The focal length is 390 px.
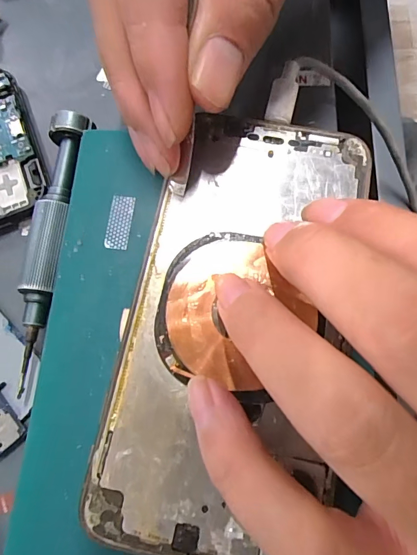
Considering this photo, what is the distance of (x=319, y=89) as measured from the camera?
0.567ft

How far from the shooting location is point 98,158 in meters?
0.147

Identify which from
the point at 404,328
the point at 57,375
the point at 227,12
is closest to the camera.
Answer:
the point at 404,328

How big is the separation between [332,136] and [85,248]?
0.096 metres

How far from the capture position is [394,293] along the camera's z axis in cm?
7.9

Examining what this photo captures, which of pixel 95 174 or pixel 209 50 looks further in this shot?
pixel 95 174

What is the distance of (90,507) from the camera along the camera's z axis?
0.107 metres

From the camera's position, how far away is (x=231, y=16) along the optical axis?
0.342ft

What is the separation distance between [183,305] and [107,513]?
0.202ft

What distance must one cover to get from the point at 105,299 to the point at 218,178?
5.7 cm

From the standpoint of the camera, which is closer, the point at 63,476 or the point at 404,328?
the point at 404,328

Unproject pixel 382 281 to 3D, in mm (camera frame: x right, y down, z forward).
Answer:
(36, 1, 81)

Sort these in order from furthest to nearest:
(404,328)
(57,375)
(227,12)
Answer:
(57,375) > (227,12) > (404,328)

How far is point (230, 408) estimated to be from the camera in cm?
9.6

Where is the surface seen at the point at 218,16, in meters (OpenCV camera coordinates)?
(0.003, -0.070, 0.104)

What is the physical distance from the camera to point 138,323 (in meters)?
0.121

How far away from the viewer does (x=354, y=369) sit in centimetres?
8.1

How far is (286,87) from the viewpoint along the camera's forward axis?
144mm

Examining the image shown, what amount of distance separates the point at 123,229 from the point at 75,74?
0.092 m

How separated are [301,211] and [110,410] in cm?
8.7

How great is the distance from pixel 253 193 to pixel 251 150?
1.6 cm

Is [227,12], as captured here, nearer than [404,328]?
No

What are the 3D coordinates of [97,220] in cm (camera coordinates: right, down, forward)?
(-4.0, -2.1, 14.0)
